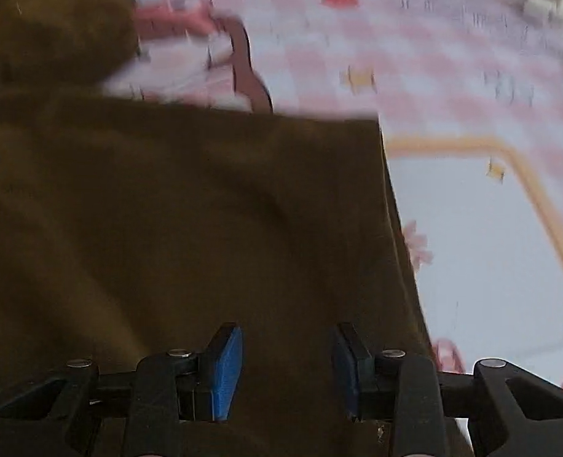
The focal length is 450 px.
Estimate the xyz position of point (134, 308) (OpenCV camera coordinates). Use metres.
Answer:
(-0.052, 0.029, 0.157)

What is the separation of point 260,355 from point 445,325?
3.61 inches

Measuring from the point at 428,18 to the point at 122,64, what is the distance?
0.269 meters

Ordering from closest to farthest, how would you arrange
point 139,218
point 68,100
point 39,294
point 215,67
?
point 39,294 < point 139,218 < point 68,100 < point 215,67

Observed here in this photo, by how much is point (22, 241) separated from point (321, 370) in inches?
4.86

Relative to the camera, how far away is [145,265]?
16.6 centimetres

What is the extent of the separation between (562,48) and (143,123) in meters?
0.409

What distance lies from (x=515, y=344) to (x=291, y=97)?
0.642 ft

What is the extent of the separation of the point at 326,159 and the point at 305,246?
0.115ft

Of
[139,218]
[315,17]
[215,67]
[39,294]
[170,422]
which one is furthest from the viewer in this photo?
[315,17]

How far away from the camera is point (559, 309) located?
199 millimetres

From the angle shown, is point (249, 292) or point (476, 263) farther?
point (476, 263)

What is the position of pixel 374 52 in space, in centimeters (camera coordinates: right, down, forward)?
(7.0, -13.3, 32.4)

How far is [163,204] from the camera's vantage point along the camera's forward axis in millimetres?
178

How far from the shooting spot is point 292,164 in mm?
178

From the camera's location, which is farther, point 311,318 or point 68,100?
point 68,100

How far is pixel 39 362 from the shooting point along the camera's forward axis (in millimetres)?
142

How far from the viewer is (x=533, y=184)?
25.0 centimetres

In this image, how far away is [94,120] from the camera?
7.70 inches

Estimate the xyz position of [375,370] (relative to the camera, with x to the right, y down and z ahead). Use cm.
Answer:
(2.1, 3.1, 9.7)

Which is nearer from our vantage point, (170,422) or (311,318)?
(170,422)

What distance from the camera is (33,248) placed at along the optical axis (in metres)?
0.160

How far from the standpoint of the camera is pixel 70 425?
0.065 metres
